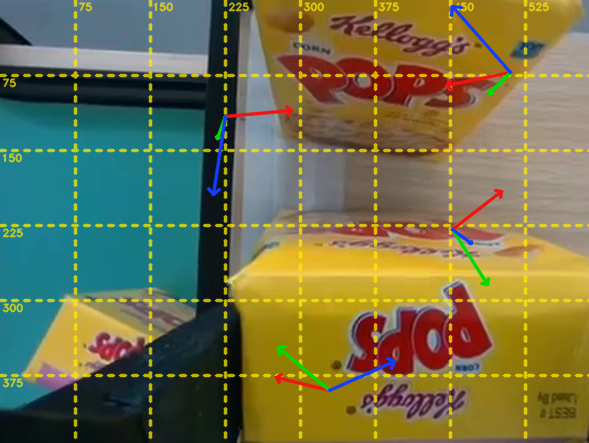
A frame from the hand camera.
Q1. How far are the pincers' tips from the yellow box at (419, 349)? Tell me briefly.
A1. 0.027 metres in a straight line.

